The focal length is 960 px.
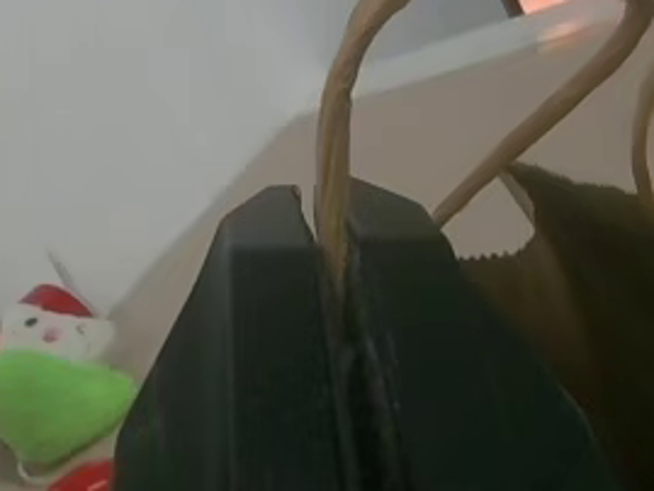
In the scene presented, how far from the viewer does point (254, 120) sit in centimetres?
84.6

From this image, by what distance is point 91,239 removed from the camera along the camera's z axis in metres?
0.705

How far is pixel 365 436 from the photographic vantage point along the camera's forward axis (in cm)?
6.8

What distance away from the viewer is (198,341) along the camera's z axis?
7.2cm

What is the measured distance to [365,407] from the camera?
0.224ft

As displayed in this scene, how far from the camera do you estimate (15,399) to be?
0.507 metres

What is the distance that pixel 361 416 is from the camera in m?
0.069

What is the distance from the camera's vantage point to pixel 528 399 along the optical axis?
6.8 cm

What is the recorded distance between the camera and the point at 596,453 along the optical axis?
6.7 cm
